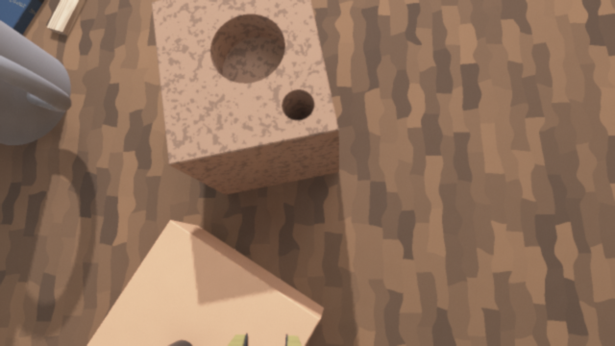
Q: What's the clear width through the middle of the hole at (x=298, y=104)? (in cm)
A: 1.3
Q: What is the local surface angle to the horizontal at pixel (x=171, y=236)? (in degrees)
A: 0
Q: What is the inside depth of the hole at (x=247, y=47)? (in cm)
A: 1.8
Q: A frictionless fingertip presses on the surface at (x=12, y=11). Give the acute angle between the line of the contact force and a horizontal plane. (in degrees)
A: 90
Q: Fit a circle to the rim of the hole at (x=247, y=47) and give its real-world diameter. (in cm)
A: 3.2
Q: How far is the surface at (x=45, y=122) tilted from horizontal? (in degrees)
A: 90
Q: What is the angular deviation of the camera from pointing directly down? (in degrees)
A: 13
